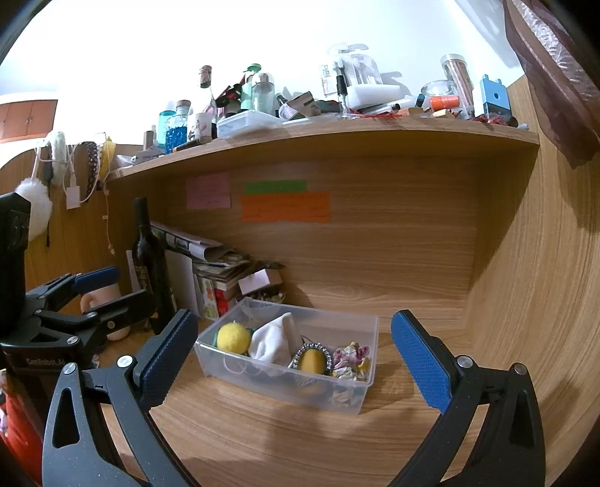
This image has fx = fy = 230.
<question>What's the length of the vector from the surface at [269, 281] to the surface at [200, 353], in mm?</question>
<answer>approx 206 millimeters</answer>
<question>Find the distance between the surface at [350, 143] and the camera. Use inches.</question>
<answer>About 10.9 inches.</answer>
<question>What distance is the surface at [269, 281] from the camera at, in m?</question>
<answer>It's about 0.459 meters away.</answer>
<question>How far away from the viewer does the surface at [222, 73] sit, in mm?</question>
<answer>It's about 449 millimeters away.</answer>
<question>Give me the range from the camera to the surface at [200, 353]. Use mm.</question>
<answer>Around 296 millimeters.</answer>
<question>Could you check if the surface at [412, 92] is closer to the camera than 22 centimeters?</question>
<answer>no</answer>
